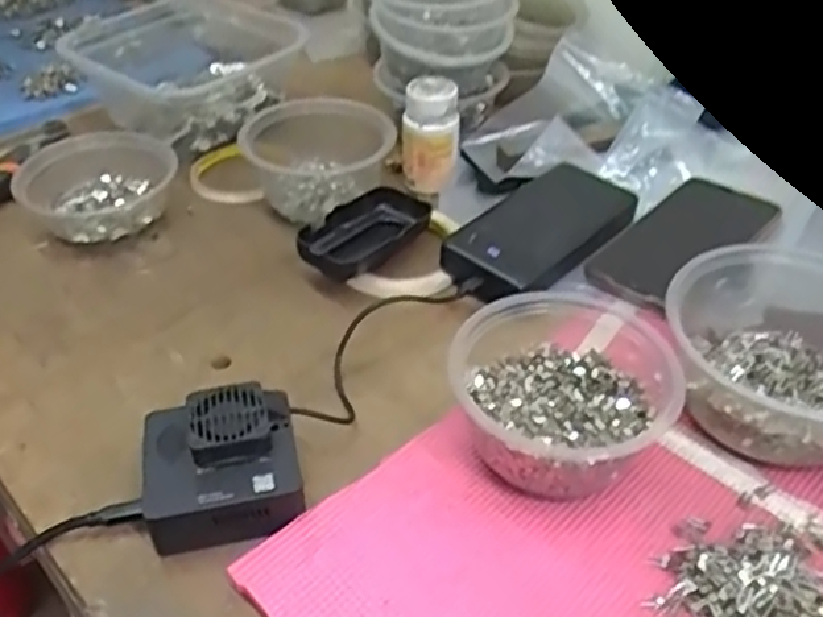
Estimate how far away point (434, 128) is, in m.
0.630
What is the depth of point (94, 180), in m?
0.597
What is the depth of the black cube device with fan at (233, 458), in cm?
42.5
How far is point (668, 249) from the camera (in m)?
0.587
